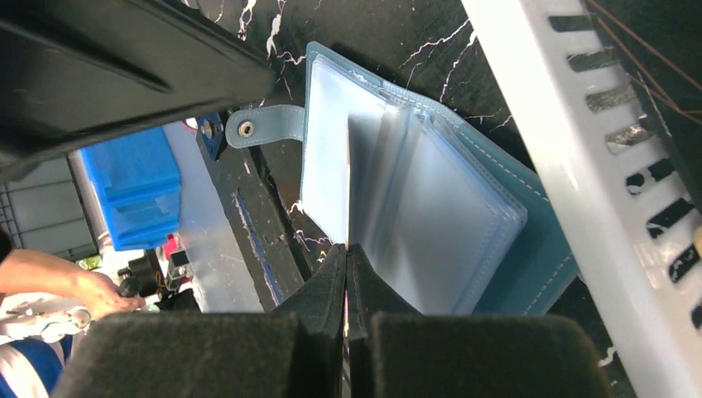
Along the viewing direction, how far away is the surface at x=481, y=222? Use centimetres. 12
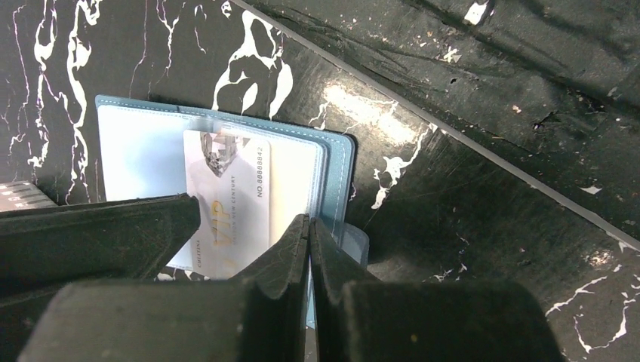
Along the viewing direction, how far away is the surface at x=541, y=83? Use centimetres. 12
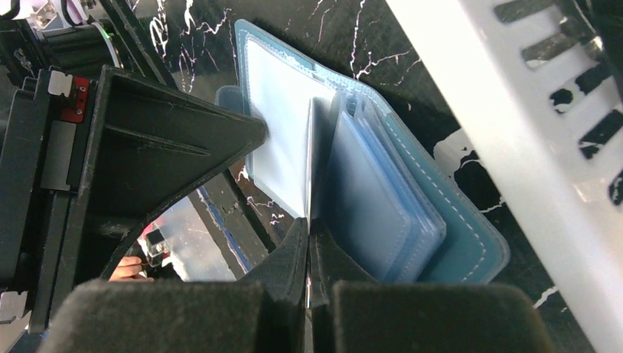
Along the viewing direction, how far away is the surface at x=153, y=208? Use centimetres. 15
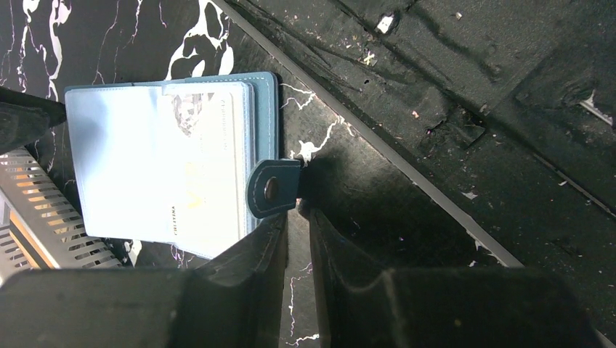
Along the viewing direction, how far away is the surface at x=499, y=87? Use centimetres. 11
